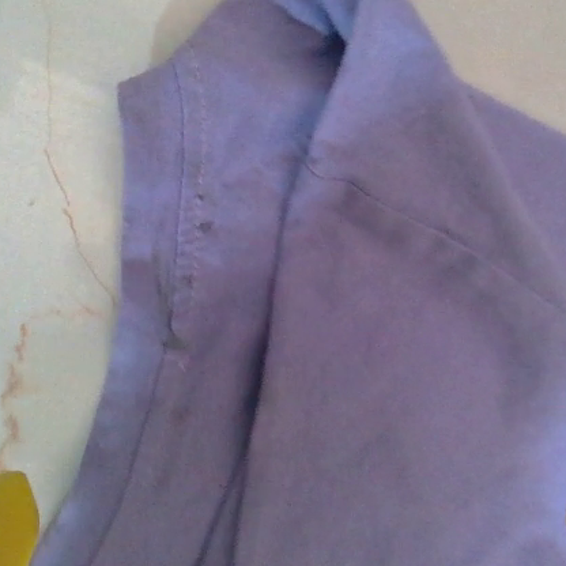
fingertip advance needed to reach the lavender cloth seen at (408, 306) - 4 in.
